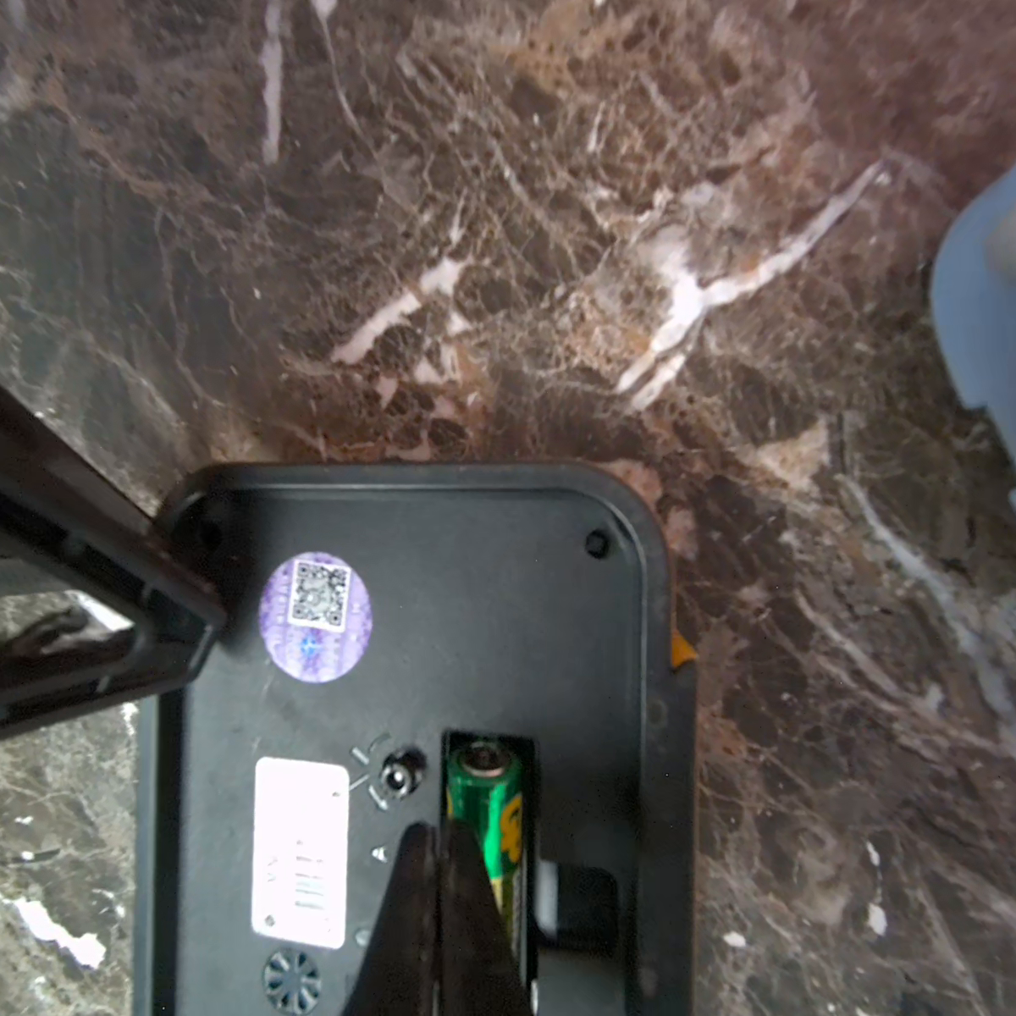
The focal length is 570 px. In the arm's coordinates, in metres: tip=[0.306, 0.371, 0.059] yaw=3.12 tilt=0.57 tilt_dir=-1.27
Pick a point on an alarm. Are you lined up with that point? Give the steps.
Alarm: pixel (462, 599)
Where the gripper would land: (444, 823)
Offset right in the image: about 0.003 m
Offset up in the image: about 0.038 m
Image right, in the arm's axes = (cos(yaw), sin(yaw)) = (cos(3.12), sin(3.12)) = (-1.000, 0.022)
Image up, in the arm's axes = (-sin(yaw), cos(yaw)) = (-0.022, -1.000)
Move = offset right * image right + offset up * image up = 0.003 * (-1.000, 0.022) + 0.038 * (-0.022, -1.000) = (-0.004, -0.038) m
Goal = tip + move = (0.306, 0.371) + (-0.004, -0.038) = (0.302, 0.333) m
Length of the move = sqrt((-0.004)^2 + (-0.038)^2) = 0.038 m
Lined up (within 0.02 m)? 0.038 >= 0.02, so no
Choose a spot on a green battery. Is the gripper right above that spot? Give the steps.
Green battery: pixel (494, 791)
Where the gripper would land: (444, 823)
Offset right in the image: about 0.009 m
Offset up in the image: about 0.007 m
Image right, in the arm's axes = (cos(yaw), sin(yaw)) = (cos(3.12), sin(3.12)) = (-1.000, 0.022)
Image up, in the arm's axes = (-sin(yaw), cos(yaw)) = (-0.022, -1.000)
Move = offset right * image right + offset up * image up = 0.009 * (-1.000, 0.022) + 0.007 * (-0.022, -1.000) = (-0.009, -0.007) m
Goal = tip + move = (0.306, 0.371) + (-0.009, -0.007) = (0.297, 0.364) m
Length of the move = sqrt((-0.009)^2 + (-0.007)^2) = 0.011 m
Lined up (within 0.02 m)? 0.011 < 0.02, so yes
